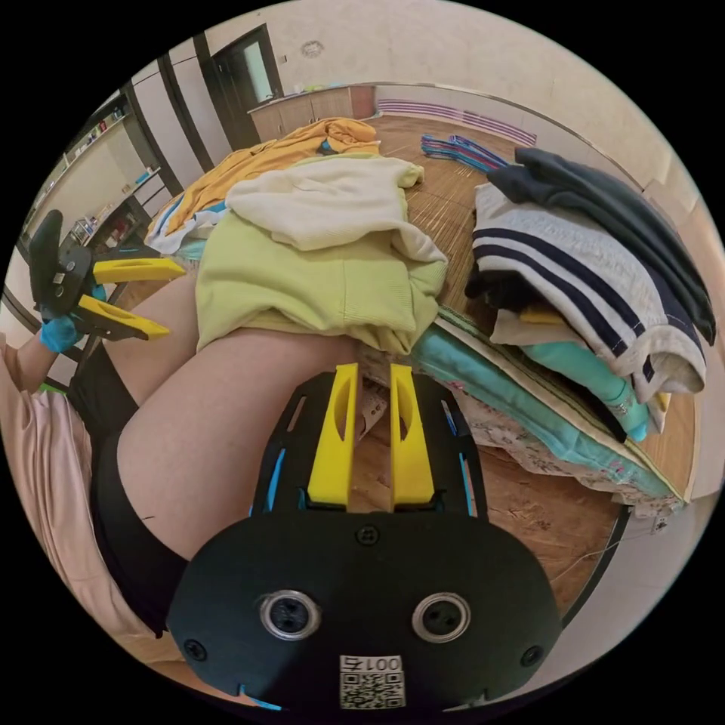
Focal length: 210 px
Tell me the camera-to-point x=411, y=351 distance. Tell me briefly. It's 25.4 centimetres away.
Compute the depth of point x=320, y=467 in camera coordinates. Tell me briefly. Close to 6.6 centimetres.
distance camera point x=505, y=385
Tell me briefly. I'd estimate 22.3 centimetres.
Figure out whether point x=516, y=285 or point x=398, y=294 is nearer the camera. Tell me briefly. Point x=516, y=285 is closest.
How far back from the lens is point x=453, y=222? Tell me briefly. The depth is 30.8 centimetres.
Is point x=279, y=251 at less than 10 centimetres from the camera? no
